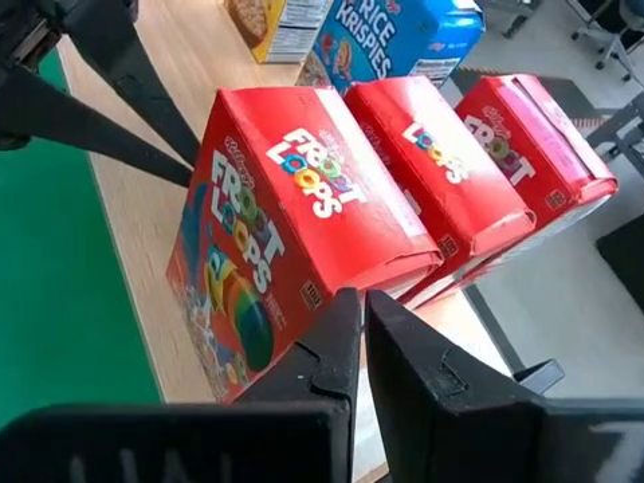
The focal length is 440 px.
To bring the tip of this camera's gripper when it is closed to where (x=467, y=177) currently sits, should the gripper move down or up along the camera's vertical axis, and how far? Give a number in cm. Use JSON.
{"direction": "up", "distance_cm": 3.9}

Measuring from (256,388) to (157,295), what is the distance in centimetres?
16.3

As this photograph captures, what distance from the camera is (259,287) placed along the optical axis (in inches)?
5.20

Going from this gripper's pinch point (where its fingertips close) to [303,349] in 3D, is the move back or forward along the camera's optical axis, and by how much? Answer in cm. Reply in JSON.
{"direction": "back", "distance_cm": 3.6}

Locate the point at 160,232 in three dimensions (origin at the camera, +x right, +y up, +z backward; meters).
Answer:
(-0.083, 0.005, -0.226)

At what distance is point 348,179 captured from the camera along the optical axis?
0.123 metres

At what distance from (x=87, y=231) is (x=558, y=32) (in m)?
4.409

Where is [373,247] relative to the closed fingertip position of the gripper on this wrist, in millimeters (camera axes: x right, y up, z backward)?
(2, 16, -4)

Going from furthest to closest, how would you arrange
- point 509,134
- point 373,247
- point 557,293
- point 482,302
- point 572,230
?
point 572,230, point 557,293, point 482,302, point 509,134, point 373,247

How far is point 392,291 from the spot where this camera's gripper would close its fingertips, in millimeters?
16

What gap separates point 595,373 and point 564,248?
62.7 cm

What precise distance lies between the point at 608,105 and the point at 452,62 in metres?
3.848

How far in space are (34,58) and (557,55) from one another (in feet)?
13.366

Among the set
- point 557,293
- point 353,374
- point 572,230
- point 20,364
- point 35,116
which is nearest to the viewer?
point 353,374

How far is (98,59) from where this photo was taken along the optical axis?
0.472 feet

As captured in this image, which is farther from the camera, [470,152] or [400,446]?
[470,152]

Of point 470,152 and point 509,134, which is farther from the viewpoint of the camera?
point 509,134

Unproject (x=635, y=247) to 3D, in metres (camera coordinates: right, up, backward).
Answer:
(1.523, -0.030, -2.085)

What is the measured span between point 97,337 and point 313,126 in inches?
10.83

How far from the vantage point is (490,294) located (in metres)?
1.739

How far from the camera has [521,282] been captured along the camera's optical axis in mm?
1855

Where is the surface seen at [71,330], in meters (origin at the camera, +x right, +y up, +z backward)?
(-0.182, -0.065, -0.318)

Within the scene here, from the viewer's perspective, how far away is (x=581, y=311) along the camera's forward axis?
1.918 metres

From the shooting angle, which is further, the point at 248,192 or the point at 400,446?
the point at 248,192

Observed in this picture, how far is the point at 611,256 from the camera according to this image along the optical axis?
218.2cm

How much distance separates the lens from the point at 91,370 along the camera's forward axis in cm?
31.1

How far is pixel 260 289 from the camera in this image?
132 mm
